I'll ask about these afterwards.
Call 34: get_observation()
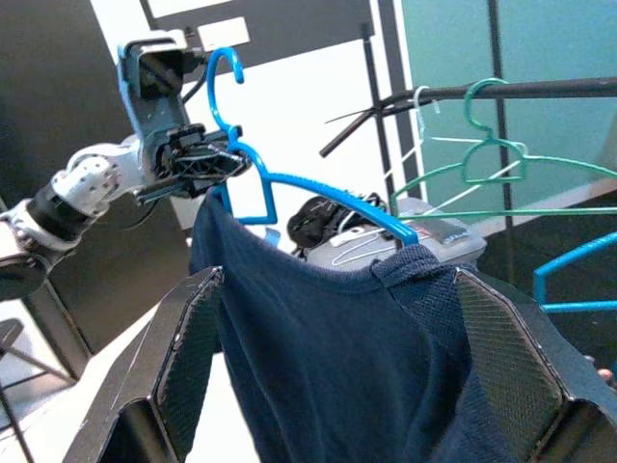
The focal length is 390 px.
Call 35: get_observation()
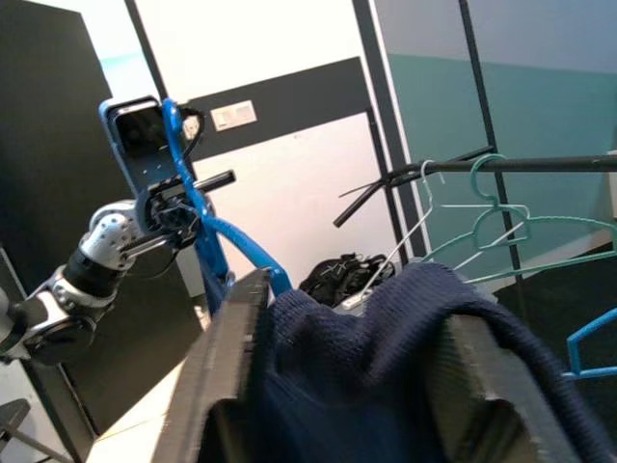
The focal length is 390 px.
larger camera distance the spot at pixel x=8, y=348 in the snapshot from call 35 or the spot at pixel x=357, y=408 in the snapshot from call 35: The spot at pixel x=8, y=348 in the snapshot from call 35
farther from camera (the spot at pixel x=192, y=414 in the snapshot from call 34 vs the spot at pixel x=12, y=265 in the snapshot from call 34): The spot at pixel x=12, y=265 in the snapshot from call 34
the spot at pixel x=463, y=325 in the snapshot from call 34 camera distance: 13.0 cm
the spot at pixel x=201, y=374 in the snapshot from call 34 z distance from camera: 8.5 cm
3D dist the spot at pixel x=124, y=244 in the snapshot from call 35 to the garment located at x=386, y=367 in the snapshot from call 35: 35.8 cm
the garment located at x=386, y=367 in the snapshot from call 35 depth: 7.4 cm
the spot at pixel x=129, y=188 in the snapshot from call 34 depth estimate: 37.8 cm
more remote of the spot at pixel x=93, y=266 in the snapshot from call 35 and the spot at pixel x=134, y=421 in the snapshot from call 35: The spot at pixel x=134, y=421 in the snapshot from call 35
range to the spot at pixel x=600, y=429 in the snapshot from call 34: 6.6 cm
